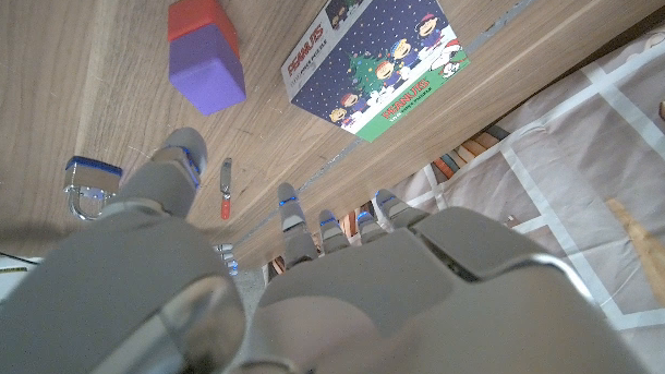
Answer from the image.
**Question:** Can you estimate how far the box located at (377, 59) is from the toy located at (205, 53)? Roughly is fine.
**Answer:** 157 mm

**Question:** Roughly how far is the point at (325, 100) from the point at (206, 22) in the actual scene? Roughly is fine.
**Answer:** 126 mm

**Question:** Which is further into the scene, the toy located at (205, 53) or the box located at (377, 59)?
**Answer:** The box

